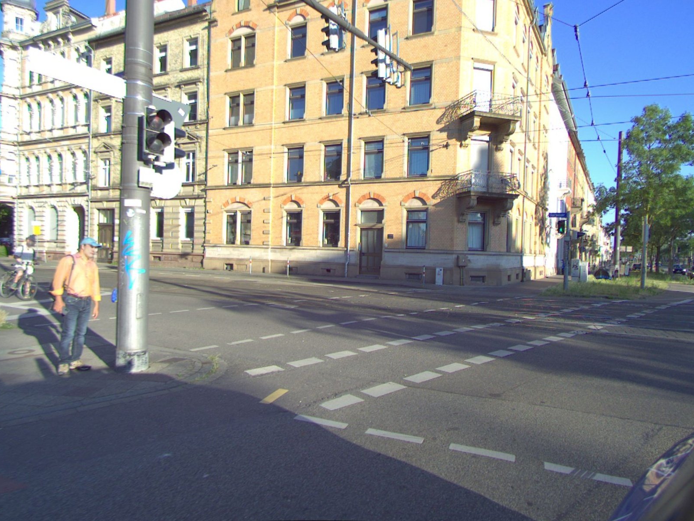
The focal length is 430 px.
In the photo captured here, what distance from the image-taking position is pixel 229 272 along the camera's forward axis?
83.0 ft

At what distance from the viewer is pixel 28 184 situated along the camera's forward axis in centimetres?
3325

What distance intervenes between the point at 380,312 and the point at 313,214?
44.2 ft

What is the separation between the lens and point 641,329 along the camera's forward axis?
9.80m

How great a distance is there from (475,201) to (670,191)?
1418 cm

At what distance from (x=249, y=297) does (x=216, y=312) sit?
10.7 ft

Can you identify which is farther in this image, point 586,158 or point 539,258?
point 586,158

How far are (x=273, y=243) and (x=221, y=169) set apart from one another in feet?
18.7

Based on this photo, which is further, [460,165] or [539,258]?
[539,258]

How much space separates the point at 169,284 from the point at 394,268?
426 inches

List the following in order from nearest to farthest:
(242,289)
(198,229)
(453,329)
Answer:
1. (453,329)
2. (242,289)
3. (198,229)

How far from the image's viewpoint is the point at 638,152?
30.3m

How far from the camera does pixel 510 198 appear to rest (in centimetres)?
2077

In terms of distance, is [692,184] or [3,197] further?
[3,197]

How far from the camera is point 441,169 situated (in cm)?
2124

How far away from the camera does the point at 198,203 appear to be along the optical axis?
26.8 meters

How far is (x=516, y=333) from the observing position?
28.4 ft

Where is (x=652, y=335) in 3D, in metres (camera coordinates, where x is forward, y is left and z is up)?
(9.08, -6.07, -1.45)

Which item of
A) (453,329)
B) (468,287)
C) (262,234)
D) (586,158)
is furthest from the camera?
(586,158)

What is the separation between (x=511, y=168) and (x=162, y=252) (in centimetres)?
2194

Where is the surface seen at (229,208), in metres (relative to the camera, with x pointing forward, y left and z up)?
(25.88, 7.18, 3.04)

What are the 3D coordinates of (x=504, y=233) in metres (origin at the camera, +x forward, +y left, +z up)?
(22.43, -7.94, 1.33)

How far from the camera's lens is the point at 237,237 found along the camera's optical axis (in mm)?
25658
